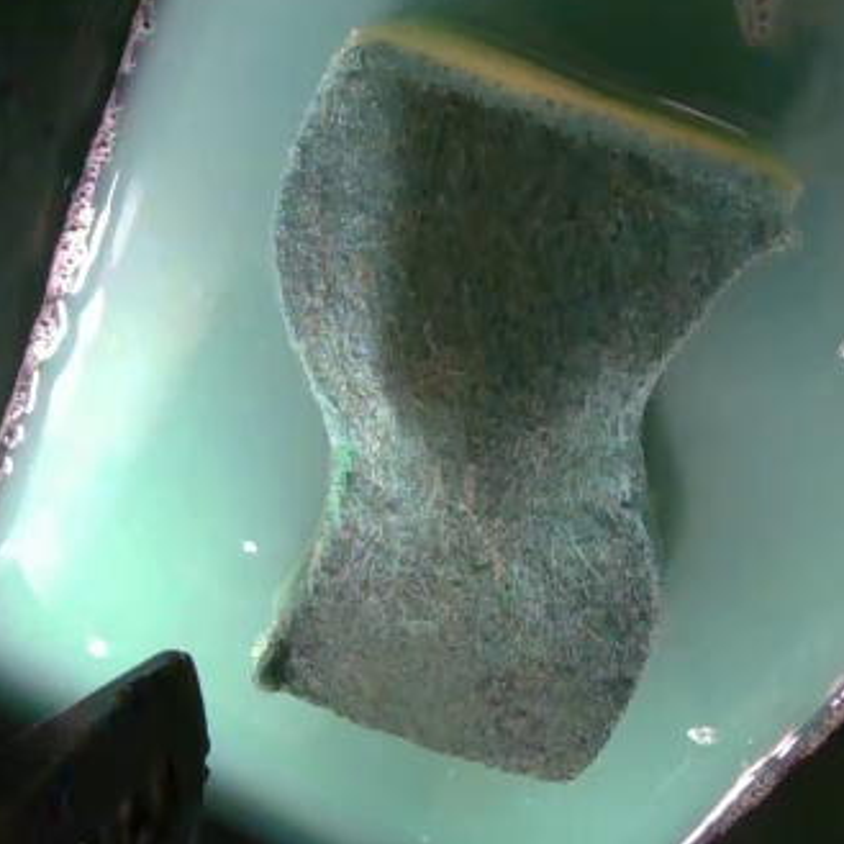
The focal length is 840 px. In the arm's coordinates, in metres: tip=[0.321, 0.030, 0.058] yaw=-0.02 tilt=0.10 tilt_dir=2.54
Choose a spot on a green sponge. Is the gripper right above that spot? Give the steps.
Green sponge: at (486, 406)
Going straight down, the gripper lands at: (551, 482)
Error right in the image ≈ -0.011 m
Error up in the image ≈ 0.015 m
Image right, in the arm's axes = (cos(yaw), sin(yaw)) = (cos(-0.02), sin(-0.02)) = (1.000, -0.020)
Image up, in the arm's axes = (-sin(yaw), cos(yaw)) = (0.020, 1.000)
Move = error right × image right + error up × image up = -0.011 × (1.000, -0.020) + 0.015 × (0.020, 1.000) = (-0.011, 0.015) m
Target = tip + move = (0.321, 0.030) + (-0.011, 0.015) = (0.310, 0.045) m
Length of the move = √((-0.011)² + 0.015²) = 0.019 m
Lined up (within 0.02 m)? 0.019 < 0.02, so yes
